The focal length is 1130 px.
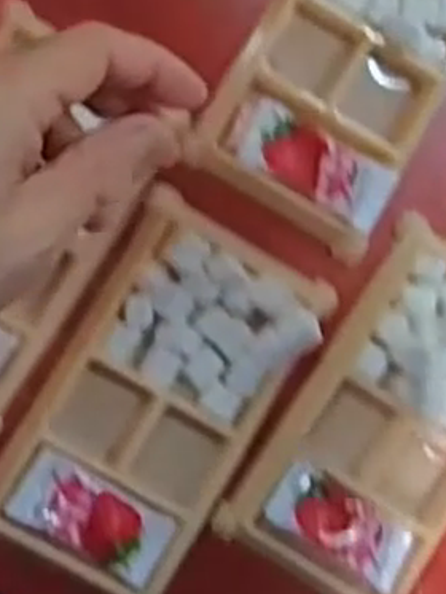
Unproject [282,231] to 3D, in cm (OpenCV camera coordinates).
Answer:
(2.2, -2.5, 42.5)

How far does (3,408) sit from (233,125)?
0.131 m

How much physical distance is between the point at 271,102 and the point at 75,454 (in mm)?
146

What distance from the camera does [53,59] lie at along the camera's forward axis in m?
0.289

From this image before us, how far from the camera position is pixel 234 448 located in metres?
0.421

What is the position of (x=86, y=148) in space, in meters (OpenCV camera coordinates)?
(-0.037, -0.040, 0.299)

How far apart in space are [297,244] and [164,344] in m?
0.064

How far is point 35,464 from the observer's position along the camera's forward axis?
0.402 metres

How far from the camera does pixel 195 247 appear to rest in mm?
400

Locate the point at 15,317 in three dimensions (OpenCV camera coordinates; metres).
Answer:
(-0.073, 0.007, 0.395)

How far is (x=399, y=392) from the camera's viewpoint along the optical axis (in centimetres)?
43.3

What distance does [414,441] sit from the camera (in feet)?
1.453

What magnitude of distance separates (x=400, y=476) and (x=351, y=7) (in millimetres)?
178

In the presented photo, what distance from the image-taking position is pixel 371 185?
1.361ft

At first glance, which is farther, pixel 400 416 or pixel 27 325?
pixel 400 416

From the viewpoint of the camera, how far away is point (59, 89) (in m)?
0.289

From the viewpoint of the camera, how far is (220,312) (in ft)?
1.352

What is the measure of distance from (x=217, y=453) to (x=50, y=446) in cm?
6.4

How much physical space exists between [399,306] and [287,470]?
0.073m
